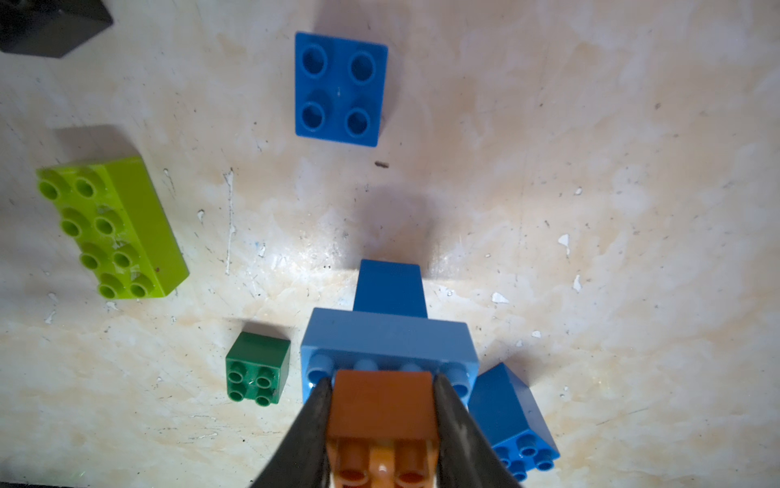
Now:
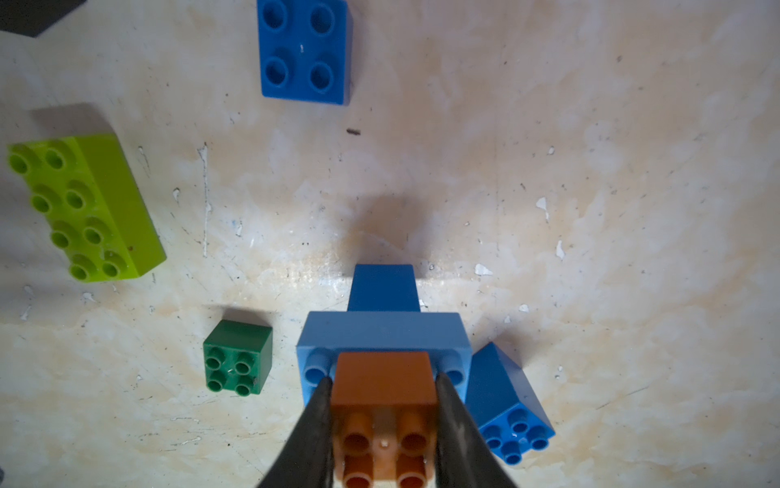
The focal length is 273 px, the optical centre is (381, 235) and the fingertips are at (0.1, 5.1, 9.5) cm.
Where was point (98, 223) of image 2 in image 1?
[126, 247]
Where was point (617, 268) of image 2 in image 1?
[632, 302]
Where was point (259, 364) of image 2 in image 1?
[279, 378]
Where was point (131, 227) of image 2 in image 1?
[157, 249]
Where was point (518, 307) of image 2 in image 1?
[530, 333]
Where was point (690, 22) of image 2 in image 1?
[734, 73]
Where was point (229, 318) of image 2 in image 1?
[249, 330]
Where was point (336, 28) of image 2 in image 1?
[376, 76]
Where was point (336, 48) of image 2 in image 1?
[374, 94]
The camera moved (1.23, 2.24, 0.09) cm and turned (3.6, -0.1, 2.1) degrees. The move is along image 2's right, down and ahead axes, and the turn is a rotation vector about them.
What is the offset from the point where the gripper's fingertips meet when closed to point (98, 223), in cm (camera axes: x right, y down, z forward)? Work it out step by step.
In image 1: (126, 247)
Lens distortion: small
With the camera's turn undone = (126, 247) rotated by (-3.6, 0.1, -2.1) degrees = (126, 274)
Shift in y = 274 − 223 = 51 px
Pixels from centre = 274 − 235 = 39 px
Depth = (focal length × move down − pixels from centre × move ahead) ÷ shift = (273 × 2.24 − 39 × 0.09) ÷ 51 = (611.52 − 3.51) ÷ 51 = 608.01 ÷ 51 = 11.9 cm
Right of the camera = (x − centre x) × depth ÷ focal length = (98 − 381) × 11.9 ÷ 273 = -12.3 cm
Down from the camera = (y − centre y) × depth ÷ focal length = (223 − 235) × 11.9 ÷ 273 = -0.5 cm
Offset = (right, down, depth) − fingertips = (-12.3, -0.5, 11.9) − (0.1, 5.1, 9.5) = (-12.4, -5.6, 2.4) cm
Between the fingers? no
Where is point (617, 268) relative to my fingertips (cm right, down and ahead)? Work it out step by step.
In image 1: (632, 302)
Lens distortion: small
With the camera's turn undone = (632, 302) rotated by (-3.6, 0.1, -2.1) degrees = (640, 311)
Shift in y = 311 − 268 = 43 px
Pixels from centre = 311 − 235 = 76 px
Depth = (focal length × move down − pixels from centre × move ahead) ÷ shift = (273 × 2.24 − 76 × 0.09) ÷ 43 = (611.52 − 6.84) ÷ 43 = 604.68 ÷ 43 = 14.1 cm
Right of the camera = (x − centre x) × depth ÷ focal length = (617 − 381) × 14.1 ÷ 273 = 12.2 cm
Down from the camera = (y − centre y) × depth ÷ focal length = (268 − 235) × 14.1 ÷ 273 = 1.7 cm
Offset = (right, down, depth) − fingertips = (12.2, 1.7, 14.1) − (0.1, 5.1, 9.5) = (12.1, -3.4, 4.6) cm
Between the fingers? no
